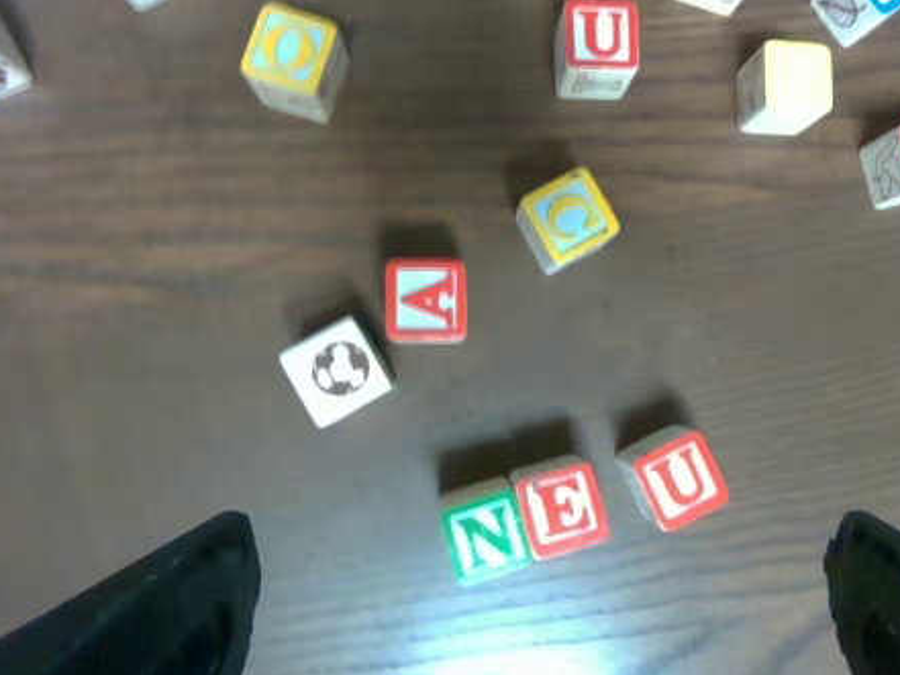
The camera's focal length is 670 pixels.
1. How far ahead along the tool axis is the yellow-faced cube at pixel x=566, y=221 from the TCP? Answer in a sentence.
In the gripper's forward direction, the gap from the tips to the yellow-faced cube at pixel x=566, y=221 measures 17.7cm.
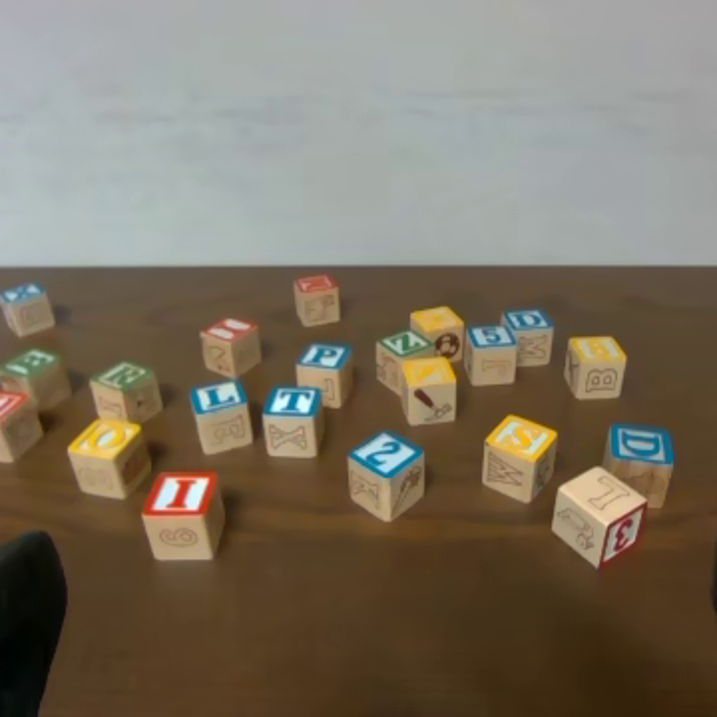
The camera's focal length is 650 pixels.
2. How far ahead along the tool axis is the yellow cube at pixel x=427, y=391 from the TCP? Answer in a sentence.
In the gripper's forward direction, the gap from the tips to the yellow cube at pixel x=427, y=391 measures 28.2cm.
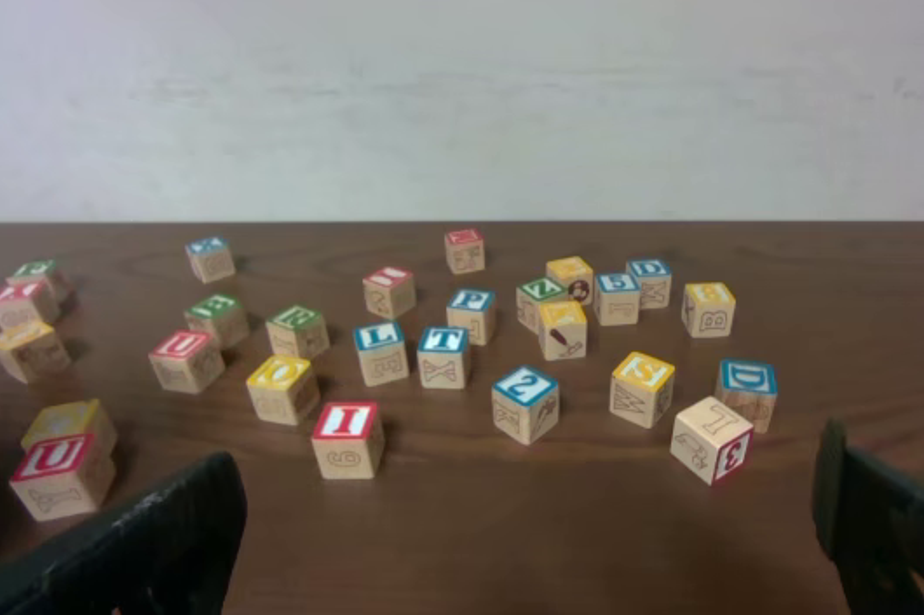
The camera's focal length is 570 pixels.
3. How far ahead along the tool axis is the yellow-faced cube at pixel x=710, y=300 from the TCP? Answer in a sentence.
In the gripper's forward direction, the gap from the tips to the yellow-faced cube at pixel x=710, y=300 measures 31.1cm.
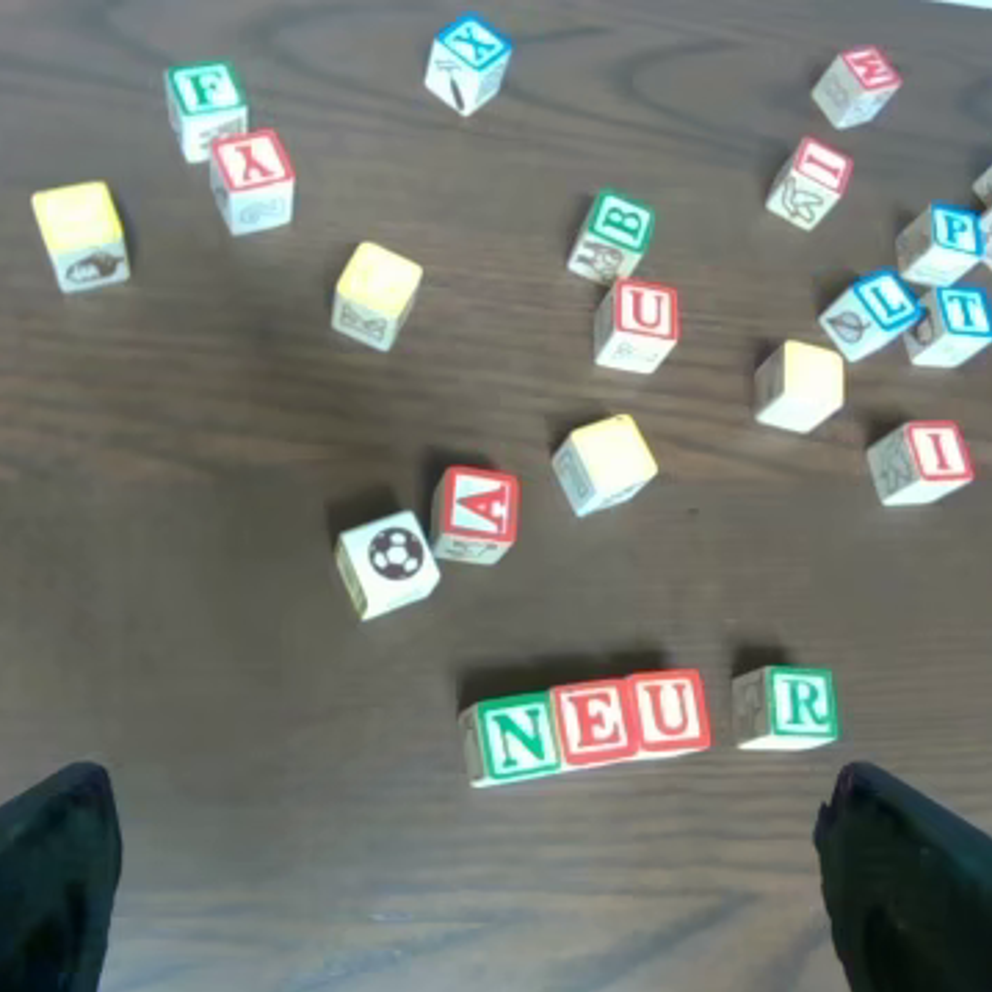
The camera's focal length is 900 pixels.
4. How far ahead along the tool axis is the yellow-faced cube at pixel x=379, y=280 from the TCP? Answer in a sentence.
In the gripper's forward direction, the gap from the tips to the yellow-faced cube at pixel x=379, y=280 measures 31.7cm.
